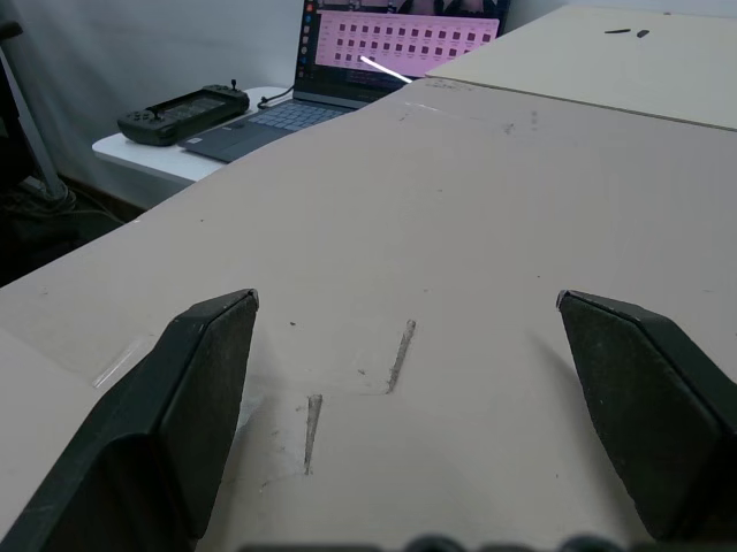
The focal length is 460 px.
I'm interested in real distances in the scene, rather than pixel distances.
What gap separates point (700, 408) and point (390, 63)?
0.789 m

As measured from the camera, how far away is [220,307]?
85mm

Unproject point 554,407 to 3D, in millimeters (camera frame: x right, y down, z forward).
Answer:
(43, 31, 106)

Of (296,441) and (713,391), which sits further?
(296,441)

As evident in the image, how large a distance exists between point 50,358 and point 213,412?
0.066 metres

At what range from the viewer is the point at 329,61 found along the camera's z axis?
2.593 feet

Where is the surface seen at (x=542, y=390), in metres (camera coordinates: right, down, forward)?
(0.042, 0.028, 0.110)

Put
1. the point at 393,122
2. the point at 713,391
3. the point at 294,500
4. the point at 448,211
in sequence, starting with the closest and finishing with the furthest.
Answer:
1. the point at 713,391
2. the point at 294,500
3. the point at 448,211
4. the point at 393,122

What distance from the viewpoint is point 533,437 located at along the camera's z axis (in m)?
0.100

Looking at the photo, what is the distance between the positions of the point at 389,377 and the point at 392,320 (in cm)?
2.0

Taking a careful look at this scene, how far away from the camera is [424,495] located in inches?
3.54

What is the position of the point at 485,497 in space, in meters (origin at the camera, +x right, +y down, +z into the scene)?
(0.023, 0.044, 0.090)

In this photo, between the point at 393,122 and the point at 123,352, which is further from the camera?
the point at 393,122

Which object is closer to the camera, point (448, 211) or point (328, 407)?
point (328, 407)

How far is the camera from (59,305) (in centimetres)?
12.8

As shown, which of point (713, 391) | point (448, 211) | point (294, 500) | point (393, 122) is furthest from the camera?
point (393, 122)

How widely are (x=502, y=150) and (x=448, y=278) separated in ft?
0.379

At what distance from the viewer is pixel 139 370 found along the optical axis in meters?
0.067

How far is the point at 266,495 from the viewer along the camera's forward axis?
0.089 metres

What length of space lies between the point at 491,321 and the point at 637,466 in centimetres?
5.6

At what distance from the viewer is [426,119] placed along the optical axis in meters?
0.263

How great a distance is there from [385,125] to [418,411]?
189 millimetres

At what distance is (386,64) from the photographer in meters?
0.760
